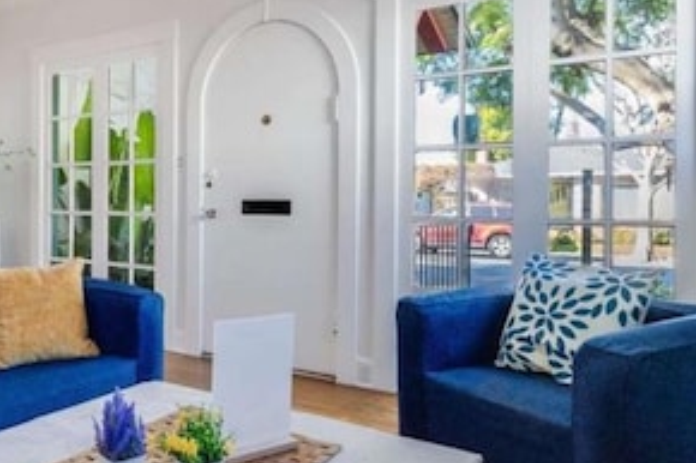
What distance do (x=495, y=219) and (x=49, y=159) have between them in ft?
10.6

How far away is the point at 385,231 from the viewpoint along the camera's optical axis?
354cm

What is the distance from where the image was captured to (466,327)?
2573 mm

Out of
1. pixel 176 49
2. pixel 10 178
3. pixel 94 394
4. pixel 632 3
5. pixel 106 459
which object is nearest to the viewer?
pixel 106 459

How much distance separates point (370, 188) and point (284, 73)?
0.84 meters

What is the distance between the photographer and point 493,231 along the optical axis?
132 inches

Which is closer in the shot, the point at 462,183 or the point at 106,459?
the point at 106,459

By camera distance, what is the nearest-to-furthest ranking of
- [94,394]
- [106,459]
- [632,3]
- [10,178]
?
[106,459] → [94,394] → [632,3] → [10,178]

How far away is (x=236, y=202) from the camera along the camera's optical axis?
3963 mm

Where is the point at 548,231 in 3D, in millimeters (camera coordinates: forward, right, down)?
(3251, 840, -3)

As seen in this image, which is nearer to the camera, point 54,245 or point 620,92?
point 620,92

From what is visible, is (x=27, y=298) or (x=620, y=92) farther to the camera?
(x=620, y=92)

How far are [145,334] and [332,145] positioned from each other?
5.57 ft

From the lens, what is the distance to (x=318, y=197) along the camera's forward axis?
3.75 m

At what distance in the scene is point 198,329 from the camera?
13.3 ft

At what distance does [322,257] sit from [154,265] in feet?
3.93

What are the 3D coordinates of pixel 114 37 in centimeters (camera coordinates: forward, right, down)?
(431, -158, -131)

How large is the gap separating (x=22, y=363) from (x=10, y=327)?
134 millimetres

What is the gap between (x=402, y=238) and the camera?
3520 millimetres

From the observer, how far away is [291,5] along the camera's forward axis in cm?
375

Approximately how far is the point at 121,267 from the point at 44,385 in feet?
8.31

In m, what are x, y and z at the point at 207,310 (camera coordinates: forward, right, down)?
(4.05, -0.88, 0.48)

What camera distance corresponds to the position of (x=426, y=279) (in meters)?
3.49
